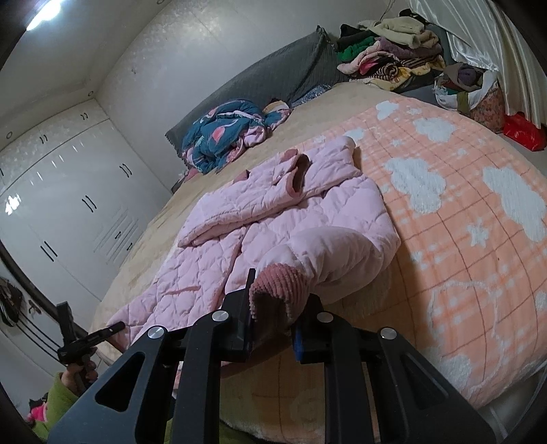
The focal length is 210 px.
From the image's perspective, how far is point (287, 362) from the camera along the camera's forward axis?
8.63 inches

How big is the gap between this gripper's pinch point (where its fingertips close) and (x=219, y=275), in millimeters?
262

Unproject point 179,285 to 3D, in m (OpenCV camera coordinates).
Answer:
(-0.208, 0.135, 0.423)

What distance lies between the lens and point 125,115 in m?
2.193

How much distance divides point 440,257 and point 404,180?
0.166 m

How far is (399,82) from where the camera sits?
105.0cm

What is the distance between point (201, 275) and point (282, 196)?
22.5 cm

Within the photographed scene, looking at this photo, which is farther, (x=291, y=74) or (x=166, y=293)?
(x=291, y=74)

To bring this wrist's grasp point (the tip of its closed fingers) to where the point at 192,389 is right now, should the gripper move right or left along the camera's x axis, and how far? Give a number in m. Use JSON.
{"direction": "left", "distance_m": 0.023}

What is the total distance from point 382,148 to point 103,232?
2.693m

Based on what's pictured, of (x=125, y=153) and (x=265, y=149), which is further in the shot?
(x=125, y=153)

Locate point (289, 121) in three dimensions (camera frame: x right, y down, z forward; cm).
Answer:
(11.2, -69.0, 128.0)

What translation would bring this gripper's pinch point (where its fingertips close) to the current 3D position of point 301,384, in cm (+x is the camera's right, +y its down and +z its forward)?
(3.1, 14.9, 6.0)

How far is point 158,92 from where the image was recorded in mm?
1998

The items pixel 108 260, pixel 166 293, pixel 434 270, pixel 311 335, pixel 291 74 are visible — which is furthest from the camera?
pixel 108 260

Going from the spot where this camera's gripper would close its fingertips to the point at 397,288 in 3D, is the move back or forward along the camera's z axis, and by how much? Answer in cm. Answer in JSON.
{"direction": "forward", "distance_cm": 6.7}

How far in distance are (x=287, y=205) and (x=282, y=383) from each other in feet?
1.014

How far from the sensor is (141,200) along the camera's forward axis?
2497 millimetres

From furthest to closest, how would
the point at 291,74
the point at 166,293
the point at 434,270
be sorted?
the point at 291,74 > the point at 166,293 > the point at 434,270

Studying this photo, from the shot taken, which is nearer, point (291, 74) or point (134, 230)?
point (291, 74)

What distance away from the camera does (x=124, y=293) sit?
76.4 cm

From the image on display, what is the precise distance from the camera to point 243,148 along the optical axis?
1.314 meters

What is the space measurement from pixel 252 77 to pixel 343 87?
38.96 inches

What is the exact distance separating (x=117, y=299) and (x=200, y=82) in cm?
233.7

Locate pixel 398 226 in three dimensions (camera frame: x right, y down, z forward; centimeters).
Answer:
(17.0, 0.3, 25.0)

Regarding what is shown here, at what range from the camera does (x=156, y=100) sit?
2.072 meters

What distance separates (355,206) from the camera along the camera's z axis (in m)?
0.285
